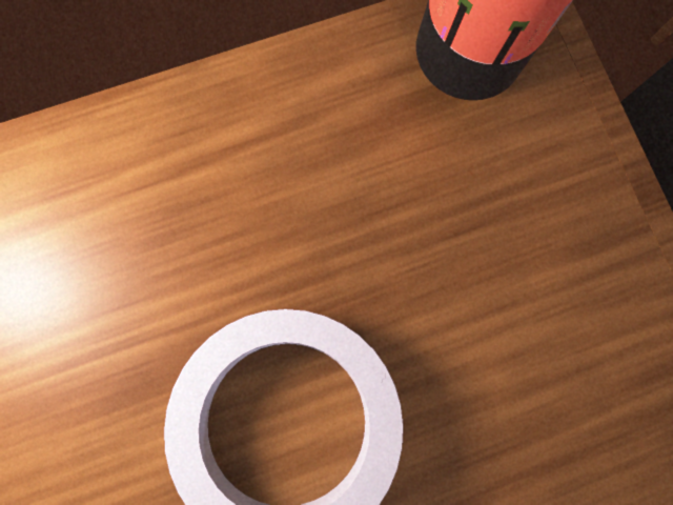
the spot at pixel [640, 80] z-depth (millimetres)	1561
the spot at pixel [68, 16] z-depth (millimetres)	1534
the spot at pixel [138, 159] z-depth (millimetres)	310
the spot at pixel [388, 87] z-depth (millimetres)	323
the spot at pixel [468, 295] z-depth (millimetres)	304
